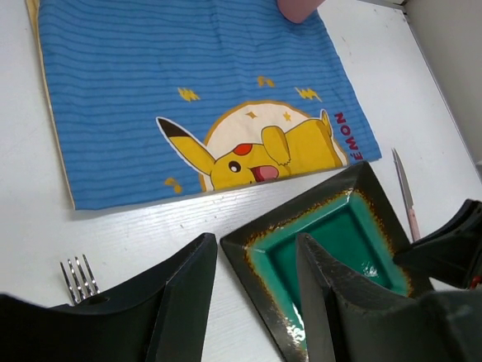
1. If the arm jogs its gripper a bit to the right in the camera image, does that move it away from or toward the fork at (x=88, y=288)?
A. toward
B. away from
B.
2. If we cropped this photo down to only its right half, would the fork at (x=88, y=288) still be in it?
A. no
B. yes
A.
